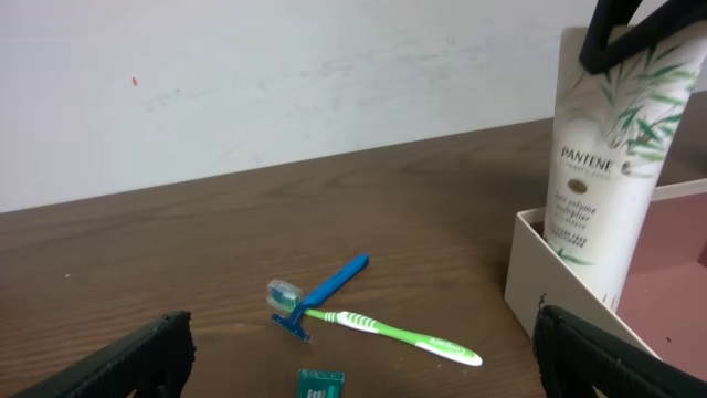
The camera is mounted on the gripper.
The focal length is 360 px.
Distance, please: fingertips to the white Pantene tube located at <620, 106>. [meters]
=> 0.184 m
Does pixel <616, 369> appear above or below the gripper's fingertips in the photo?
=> below
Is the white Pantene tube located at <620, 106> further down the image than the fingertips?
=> no
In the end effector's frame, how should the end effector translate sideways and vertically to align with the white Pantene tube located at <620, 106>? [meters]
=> right by 0.138 m; up by 0.034 m
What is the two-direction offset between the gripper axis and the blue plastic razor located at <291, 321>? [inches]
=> left by 2.2 in; down by 6.1 in
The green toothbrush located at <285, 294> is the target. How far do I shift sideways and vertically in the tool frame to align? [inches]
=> left by 2.5 in; down by 5.7 in
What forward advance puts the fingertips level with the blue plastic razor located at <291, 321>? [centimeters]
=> 15.9 cm
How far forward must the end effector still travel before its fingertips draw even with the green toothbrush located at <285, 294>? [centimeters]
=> 17.9 cm
